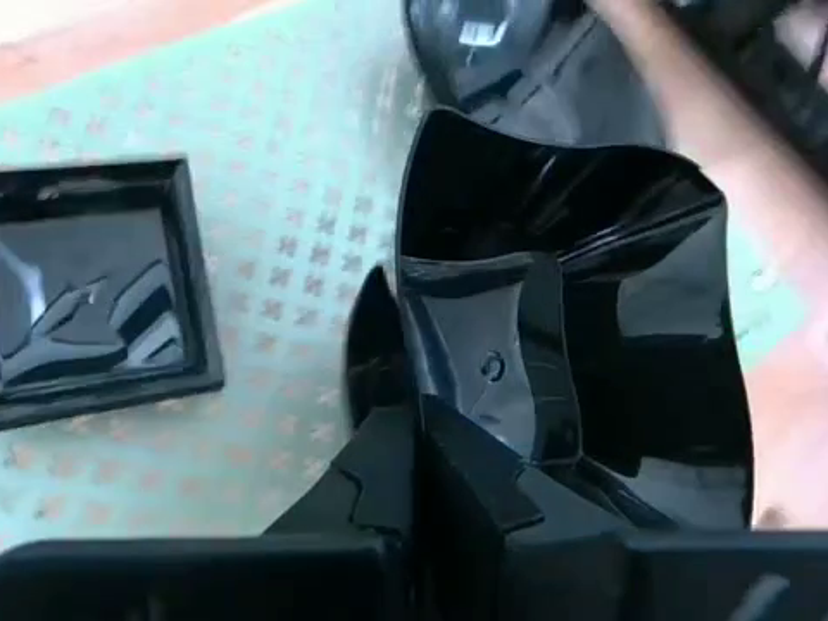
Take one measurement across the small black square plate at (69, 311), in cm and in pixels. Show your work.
Physical size: about 6.3 cm
Opposite edges: (62, 167), (80, 413)
Apparent size = sqrt((80 - 62)^2 + (413 - 167)^2) = 247 px
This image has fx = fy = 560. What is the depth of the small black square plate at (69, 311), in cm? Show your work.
Distance = focal length * physical size / apparent size = 560 * 6.3 / 247 = 14.3 cm
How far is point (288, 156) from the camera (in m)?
0.196
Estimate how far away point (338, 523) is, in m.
0.061
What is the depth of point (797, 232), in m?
0.462
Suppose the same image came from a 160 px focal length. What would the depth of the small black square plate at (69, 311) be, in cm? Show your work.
Distance = focal length * physical size / apparent size = 160 * 6.3 / 247 = 4.1 cm
